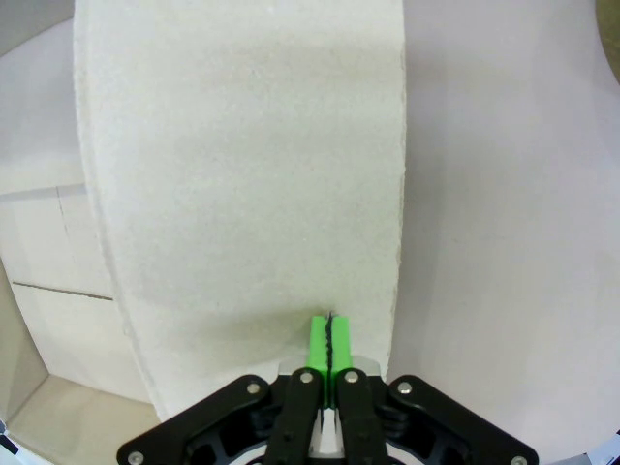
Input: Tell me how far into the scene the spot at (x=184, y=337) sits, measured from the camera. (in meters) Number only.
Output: 0.140
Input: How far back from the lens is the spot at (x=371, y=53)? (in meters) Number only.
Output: 0.106
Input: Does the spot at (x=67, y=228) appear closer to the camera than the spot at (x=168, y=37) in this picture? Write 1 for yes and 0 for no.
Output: 0
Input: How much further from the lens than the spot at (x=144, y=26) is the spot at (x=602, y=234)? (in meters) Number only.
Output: 0.093
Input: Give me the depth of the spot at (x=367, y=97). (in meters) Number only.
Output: 0.112
